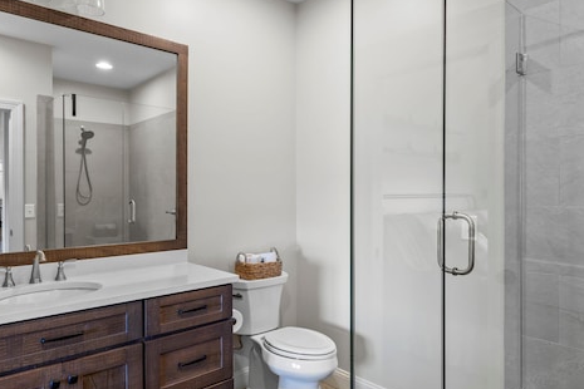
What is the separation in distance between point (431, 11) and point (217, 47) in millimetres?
1430

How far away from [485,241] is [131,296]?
1390mm

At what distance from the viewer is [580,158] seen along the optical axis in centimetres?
154

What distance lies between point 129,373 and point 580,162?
1.87m

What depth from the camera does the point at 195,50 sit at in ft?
7.94

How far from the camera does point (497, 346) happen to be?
67.7 inches

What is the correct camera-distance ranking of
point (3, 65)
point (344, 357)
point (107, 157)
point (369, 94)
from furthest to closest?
point (344, 357), point (107, 157), point (3, 65), point (369, 94)

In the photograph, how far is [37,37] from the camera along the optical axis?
1871 mm

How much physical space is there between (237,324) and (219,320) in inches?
14.9

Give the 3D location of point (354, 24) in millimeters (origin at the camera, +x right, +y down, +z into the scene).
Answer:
(202, -548, 1338)

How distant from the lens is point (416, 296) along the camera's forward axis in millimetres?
1416

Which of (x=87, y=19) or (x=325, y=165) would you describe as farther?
(x=325, y=165)

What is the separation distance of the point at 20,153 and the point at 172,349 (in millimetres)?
1085

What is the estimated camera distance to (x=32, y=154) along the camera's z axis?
1.85 metres

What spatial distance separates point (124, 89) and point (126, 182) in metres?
0.48

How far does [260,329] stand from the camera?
2422 millimetres

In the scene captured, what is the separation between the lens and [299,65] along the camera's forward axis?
116 inches

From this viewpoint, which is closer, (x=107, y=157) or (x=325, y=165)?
(x=107, y=157)

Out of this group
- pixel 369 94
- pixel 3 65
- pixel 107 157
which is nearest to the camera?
pixel 369 94

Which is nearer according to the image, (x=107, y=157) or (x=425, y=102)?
(x=425, y=102)

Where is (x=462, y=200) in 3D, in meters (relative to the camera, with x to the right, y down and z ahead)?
(0.62, 0.02, 1.53)

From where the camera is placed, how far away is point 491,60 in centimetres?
166

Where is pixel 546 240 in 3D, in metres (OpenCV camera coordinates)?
(1.01, 0.18, 1.66)
